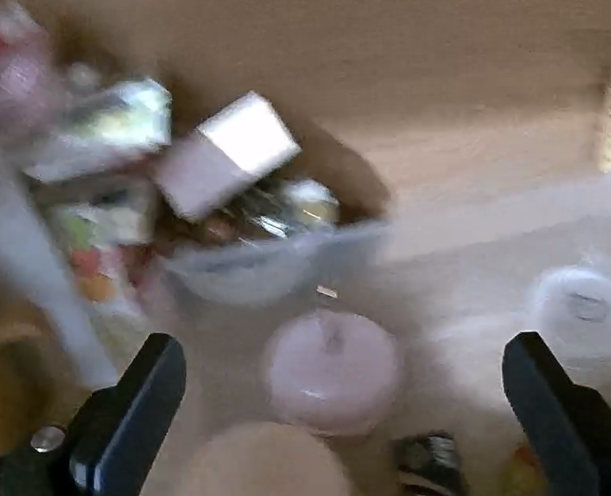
**Question:** Depth of the pink case at <330, 373> from the viewer? Roughly is fine.
**Answer:** Estimated at 20 cm.

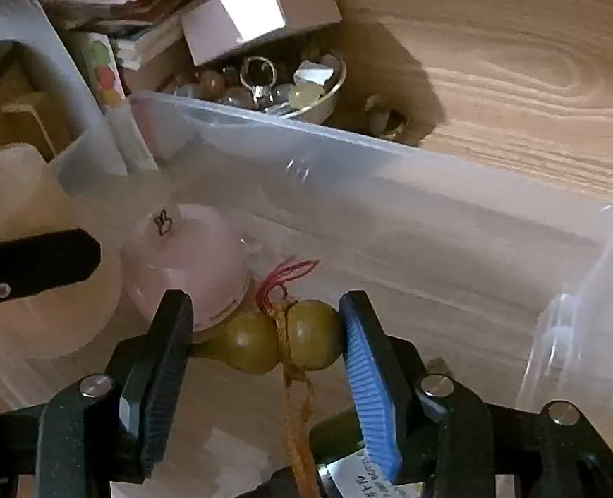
**Question:** Depth of the dark spray bottle at <339, 476> from the viewer? Roughly is fine.
**Answer:** Estimated at 12 cm.

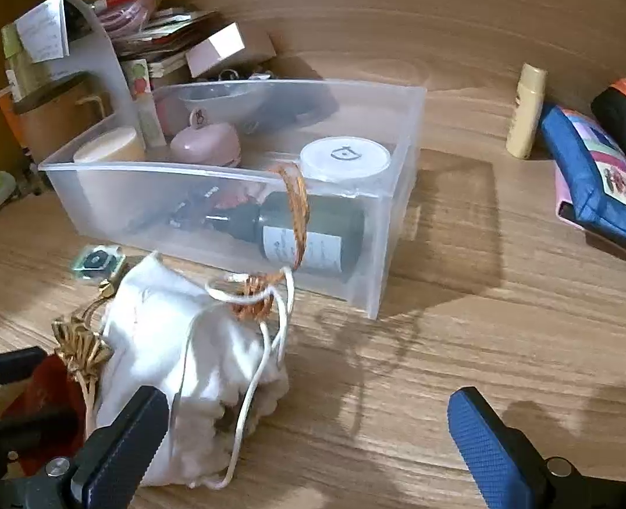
**Question:** Depth of the spot at pixel <199, 319> from the viewer? Roughly is fine.
**Answer:** Estimated at 13 cm.

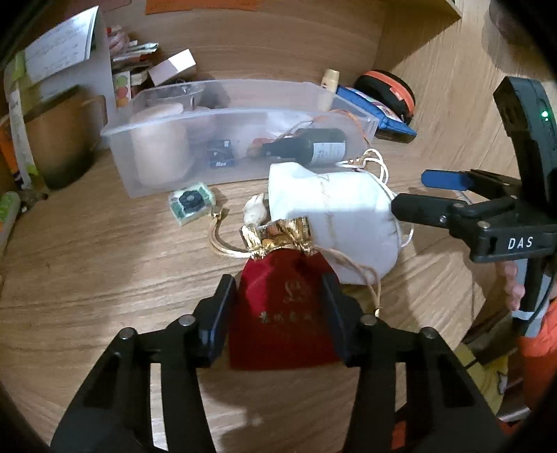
**Question:** Depth of the red velvet pouch at <284, 313> from the viewer? Roughly is fine.
**Answer:** Estimated at 10 cm.

